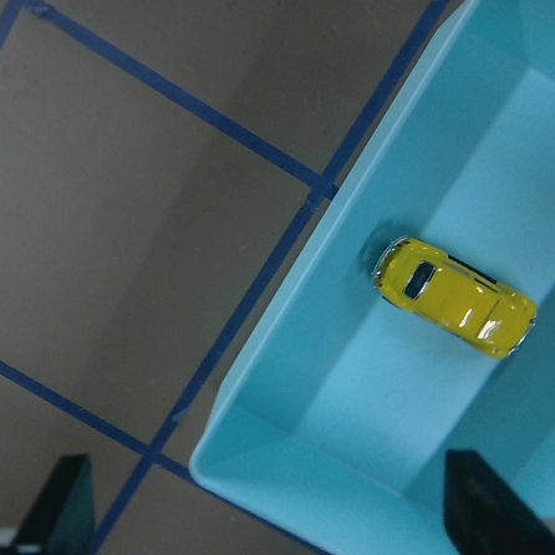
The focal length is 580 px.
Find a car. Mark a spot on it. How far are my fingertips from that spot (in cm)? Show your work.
Where the fingertips would meet: pixel (264, 464), depth ≈ 16.0 cm
Car: pixel (419, 278), depth ≈ 36.8 cm
Ahead = object depth - fingertip depth = 36.8 - 16.0 = 20.8 cm
Right of the fingertips ≈ 11.4 cm
Down from the fingertips ≈ -4.4 cm
Total distance = sqrt(ahead^2 + right^2 + down^2) = sqrt(20.8^2 + 11.4^2 + (-4.4)^2) = 24.1 cm
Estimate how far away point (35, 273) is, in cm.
42.2
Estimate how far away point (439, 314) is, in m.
0.368
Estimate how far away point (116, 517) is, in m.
0.457
